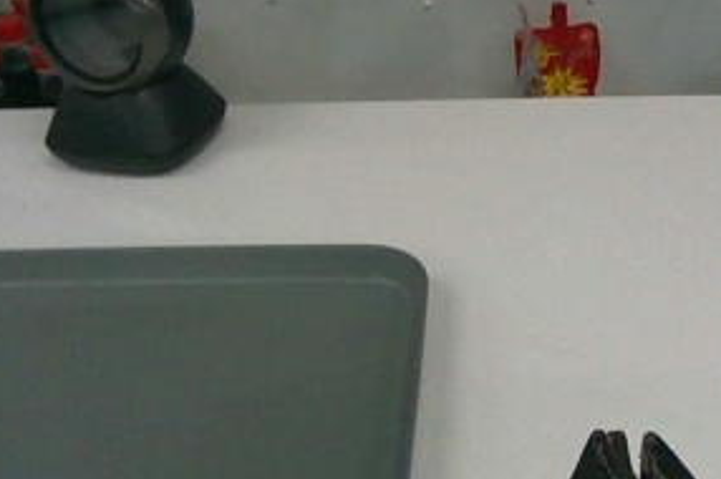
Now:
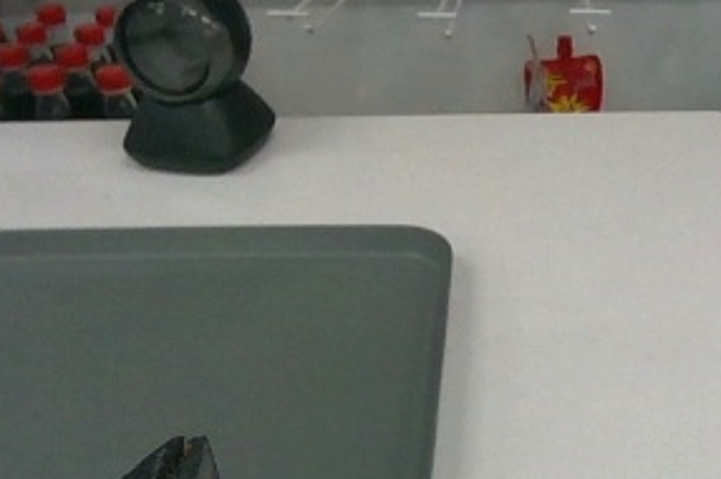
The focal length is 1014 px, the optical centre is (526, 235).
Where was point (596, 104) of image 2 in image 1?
[594, 78]
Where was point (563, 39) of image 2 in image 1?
[557, 6]
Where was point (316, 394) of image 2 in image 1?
[258, 472]
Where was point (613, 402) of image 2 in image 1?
out of view
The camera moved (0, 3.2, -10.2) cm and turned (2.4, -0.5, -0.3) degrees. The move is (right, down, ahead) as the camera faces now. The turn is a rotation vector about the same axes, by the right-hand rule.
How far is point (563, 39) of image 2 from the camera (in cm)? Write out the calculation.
Same point in image 1: (557, 6)
Lens distortion: small
Without the rotation = (557, 6) rotated by (-2.4, 0.5, 0.3) degrees = (567, 50)
Parallax in y = 50 − 39 = 11 px
Pixels from centre = 50 − 235 = -185 px
Depth = (focal length × move down − pixels from centre × move ahead) / parallax = (1014 × 3.2 − (-185) × (-10.2)) / 11 = (3244.8 − 1887) / 11 = 1357.8 / 11 = 123.4 cm
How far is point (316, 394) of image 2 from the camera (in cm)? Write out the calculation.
Same point in image 1: (258, 472)
Lens distortion: small
Without the rotation = (258, 472) rotated by (-2.4, 0.5, 0.3) degrees = (263, 515)
Parallax in y = 515 − 394 = 121 px
Pixels from centre = 515 − 235 = 280 px
Depth = (focal length × move down − pixels from centre × move ahead) / parallax = (1014 × 3.2 − 280 × (-10.2)) / 121 = (3244.8 − (-2856)) / 121 = 6100.8 / 121 = 50.4 cm
